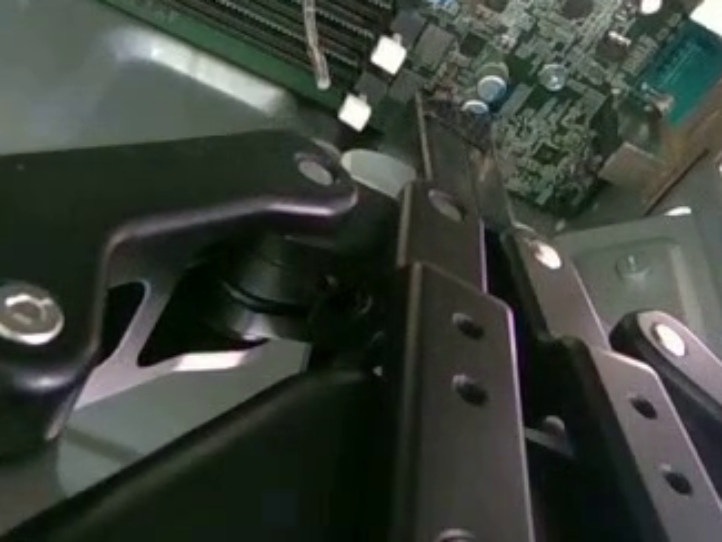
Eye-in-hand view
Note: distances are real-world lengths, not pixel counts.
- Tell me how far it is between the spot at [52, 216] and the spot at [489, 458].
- 1.9 inches
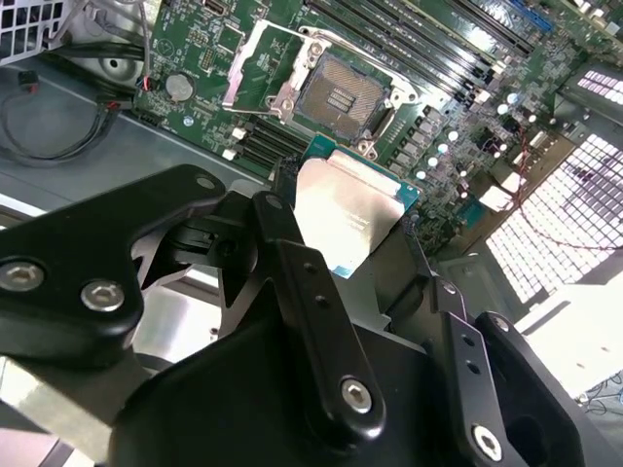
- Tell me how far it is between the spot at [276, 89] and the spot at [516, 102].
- 7.4 inches
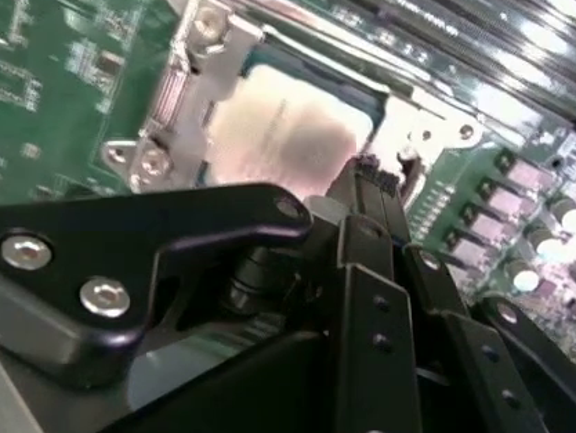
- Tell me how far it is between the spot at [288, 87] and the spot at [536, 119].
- 3.0 inches
